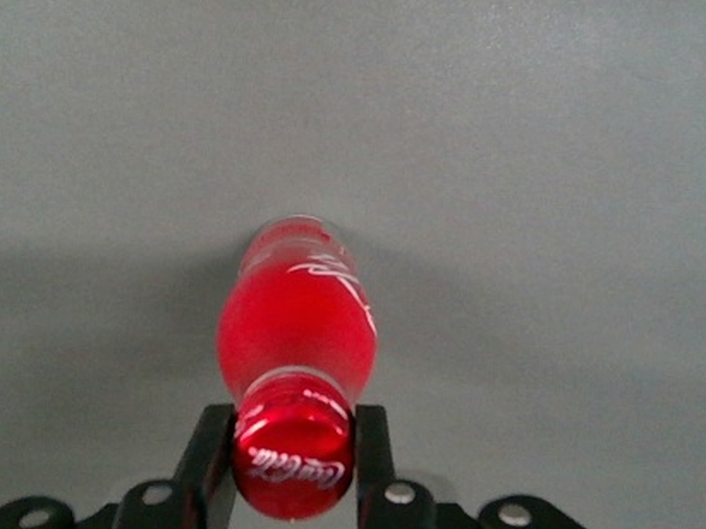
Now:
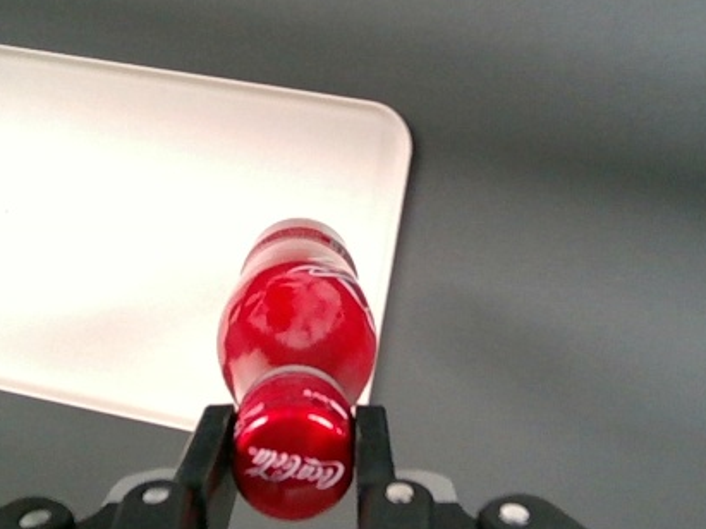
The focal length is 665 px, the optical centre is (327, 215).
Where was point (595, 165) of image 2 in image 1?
out of view
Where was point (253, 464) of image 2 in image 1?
moved
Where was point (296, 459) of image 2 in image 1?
moved
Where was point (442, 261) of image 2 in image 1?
out of view
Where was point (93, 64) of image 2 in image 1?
out of view
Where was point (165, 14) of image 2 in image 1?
out of view
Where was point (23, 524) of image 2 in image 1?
on the gripper
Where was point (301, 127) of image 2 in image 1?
out of view
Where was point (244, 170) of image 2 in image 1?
out of view
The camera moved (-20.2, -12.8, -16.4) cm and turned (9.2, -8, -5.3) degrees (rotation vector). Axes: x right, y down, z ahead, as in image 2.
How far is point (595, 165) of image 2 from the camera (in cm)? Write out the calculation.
Same point in image 1: out of view, so can't triangulate
Estimated depth ~ 48.6 cm
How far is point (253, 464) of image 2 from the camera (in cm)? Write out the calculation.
Same point in image 1: it moved, so can't triangulate
Estimated depth ~ 13.4 cm
